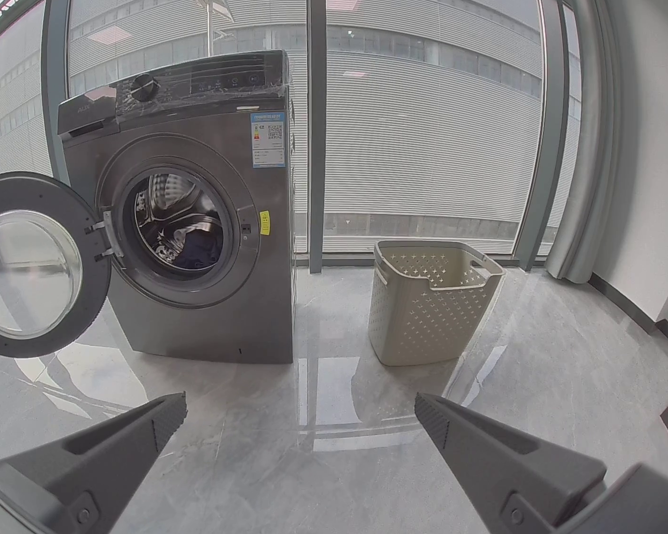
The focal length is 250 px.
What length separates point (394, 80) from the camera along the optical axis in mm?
1002

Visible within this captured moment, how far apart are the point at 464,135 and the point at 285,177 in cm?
119.7

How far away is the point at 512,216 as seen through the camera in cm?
149.1

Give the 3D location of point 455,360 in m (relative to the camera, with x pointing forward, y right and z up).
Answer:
(0.818, 0.441, -0.327)

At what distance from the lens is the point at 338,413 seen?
619 mm

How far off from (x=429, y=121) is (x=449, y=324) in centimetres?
100.3

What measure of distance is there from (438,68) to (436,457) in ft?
5.092

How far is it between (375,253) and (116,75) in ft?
5.121

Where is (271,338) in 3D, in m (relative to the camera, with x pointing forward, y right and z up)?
(0.678, -0.177, -0.208)

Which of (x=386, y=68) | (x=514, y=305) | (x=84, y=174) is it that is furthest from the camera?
(x=514, y=305)

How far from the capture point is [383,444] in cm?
54.3

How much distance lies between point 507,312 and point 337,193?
1.047 m

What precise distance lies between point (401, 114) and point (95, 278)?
54.36 inches

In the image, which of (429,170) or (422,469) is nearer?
(422,469)

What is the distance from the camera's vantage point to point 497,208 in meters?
1.442

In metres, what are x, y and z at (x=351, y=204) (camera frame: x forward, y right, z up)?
(1.299, 0.098, 0.332)

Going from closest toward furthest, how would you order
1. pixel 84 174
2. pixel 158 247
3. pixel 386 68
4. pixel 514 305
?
pixel 84 174 < pixel 158 247 < pixel 386 68 < pixel 514 305

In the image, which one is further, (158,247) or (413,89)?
(413,89)

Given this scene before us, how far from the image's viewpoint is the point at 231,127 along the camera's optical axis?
1.359ft

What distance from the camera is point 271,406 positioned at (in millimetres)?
611

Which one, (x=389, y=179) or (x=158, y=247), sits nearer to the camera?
(x=158, y=247)

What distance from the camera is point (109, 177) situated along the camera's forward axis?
1.359 feet

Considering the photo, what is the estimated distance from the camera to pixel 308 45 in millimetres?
835
